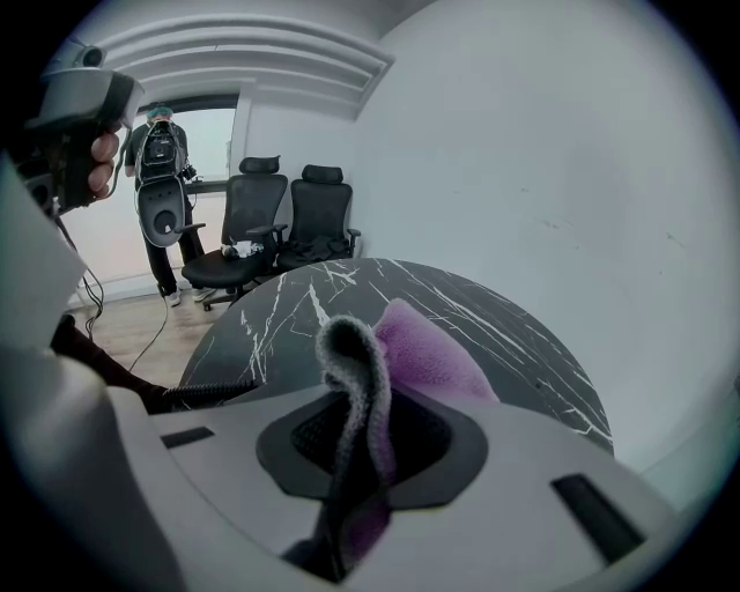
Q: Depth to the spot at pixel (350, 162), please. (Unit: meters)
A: 1.356 meters.
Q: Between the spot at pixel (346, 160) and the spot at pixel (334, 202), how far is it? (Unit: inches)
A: 17.3 inches.
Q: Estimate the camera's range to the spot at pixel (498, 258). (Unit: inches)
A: 21.3 inches.
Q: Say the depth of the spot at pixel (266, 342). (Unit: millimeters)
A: 218 millimeters.
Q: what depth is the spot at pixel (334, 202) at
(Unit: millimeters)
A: 1358 millimeters.
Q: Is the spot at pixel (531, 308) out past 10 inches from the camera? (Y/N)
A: Y.
